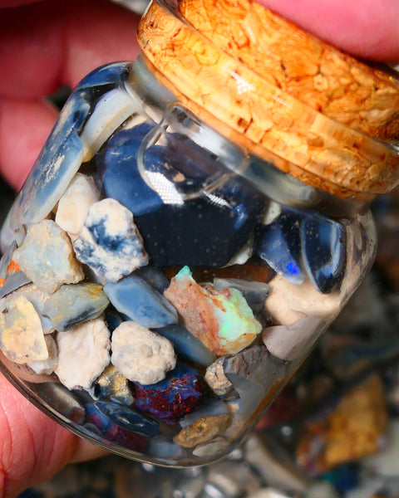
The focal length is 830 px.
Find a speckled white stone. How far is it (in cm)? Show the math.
Location: (110, 241)
Opposite edges: (100, 201), (119, 279)
Span in the image = √((119 - 100)² + (279 - 201)²) = 80 px
True span ≈ 1.1 cm
Depth = focal length · true span / span in the image = 830 · 1.1 / 80 = 11.4 cm
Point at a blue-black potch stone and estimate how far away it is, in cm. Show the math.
Location: (169, 205)
Opposite edges: (105, 147), (240, 248)
Span in the image = √((240 - 105)² + (248 - 147)²) = 169 px
True span ≈ 2.3 cm
Depth = focal length · true span / span in the image = 830 · 2.3 / 169 = 11.3 cm
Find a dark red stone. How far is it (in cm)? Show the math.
Location: (170, 395)
Opposite edges: (135, 407), (200, 383)
Span in the image = √((200 - 135)² + (407 - 383)²) = 69 px
True span ≈ 1.0 cm
Depth = focal length · true span / span in the image = 830 · 1.0 / 69 = 12.0 cm
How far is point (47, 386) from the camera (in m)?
0.130
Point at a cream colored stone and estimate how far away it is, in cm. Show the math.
Location: (82, 353)
Opposite edges: (68, 388), (98, 318)
Span in the image = √((98 - 68)² + (388 - 318)²) = 76 px
True span ≈ 1.1 cm
Depth = focal length · true span / span in the image = 830 · 1.1 / 76 = 12.0 cm
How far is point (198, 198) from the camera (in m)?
0.115
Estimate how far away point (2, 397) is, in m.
0.158
